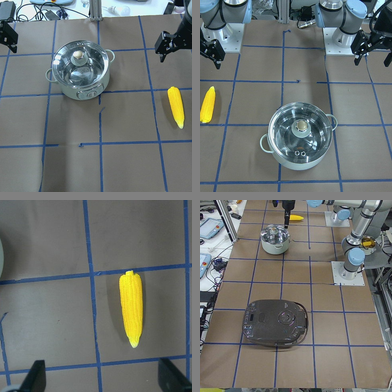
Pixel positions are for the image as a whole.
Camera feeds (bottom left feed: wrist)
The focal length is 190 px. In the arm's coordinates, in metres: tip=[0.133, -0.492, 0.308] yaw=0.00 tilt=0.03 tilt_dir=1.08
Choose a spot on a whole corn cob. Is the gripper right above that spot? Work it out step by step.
Whole corn cob: at (131, 308)
Going straight down, the gripper lands at: (90, 310)
Gap right in the picture ≈ 0.092 m
Gap up in the picture ≈ 0.008 m
Picture right, in the arm's axes = (cos(yaw), sin(yaw)) = (cos(0.00), sin(0.00)) = (1.000, 0.000)
Picture up, in the arm's axes = (-sin(yaw), cos(yaw)) = (0.000, 1.000)
Move = gap right × picture right + gap up × picture up = 0.092 × (1.000, 0.000) + 0.008 × (0.000, 1.000) = (0.092, 0.008) m
Goal = tip + move = (0.133, -0.492) + (0.092, 0.008) = (0.225, -0.484) m
Length of the move = √(0.092² + 0.008²) = 0.092 m
Lined up (within 0.02 m)? 0.092 ≥ 0.02, so no
